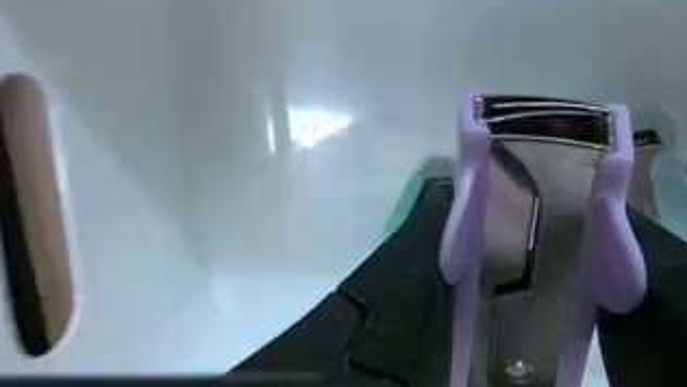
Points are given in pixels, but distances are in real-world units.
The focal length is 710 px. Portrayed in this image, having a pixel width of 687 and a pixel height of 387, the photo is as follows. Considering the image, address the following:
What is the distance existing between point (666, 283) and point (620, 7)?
0.11 m

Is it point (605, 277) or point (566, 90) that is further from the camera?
point (566, 90)

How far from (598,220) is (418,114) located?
10.3 cm

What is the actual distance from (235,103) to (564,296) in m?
0.13

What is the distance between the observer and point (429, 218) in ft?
0.33

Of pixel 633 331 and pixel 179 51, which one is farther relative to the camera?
pixel 179 51

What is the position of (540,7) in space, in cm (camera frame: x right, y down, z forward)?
(5.0, -4.7, 17.1)

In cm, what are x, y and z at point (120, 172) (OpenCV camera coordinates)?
(-5.1, -0.5, 17.6)

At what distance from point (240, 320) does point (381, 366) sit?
0.16 metres

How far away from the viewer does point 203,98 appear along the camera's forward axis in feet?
0.66

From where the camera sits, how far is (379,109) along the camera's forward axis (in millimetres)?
190

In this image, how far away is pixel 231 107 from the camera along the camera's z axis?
0.20 metres

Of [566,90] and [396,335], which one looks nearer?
[396,335]

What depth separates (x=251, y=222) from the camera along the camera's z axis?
0.688ft

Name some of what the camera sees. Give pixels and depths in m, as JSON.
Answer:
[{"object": "purple staple remover", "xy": [533, 251], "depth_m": 0.092}]

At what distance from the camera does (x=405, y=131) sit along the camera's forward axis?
0.623ft

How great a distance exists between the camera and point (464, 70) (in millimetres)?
181

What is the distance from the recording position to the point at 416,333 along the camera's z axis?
6.9 cm
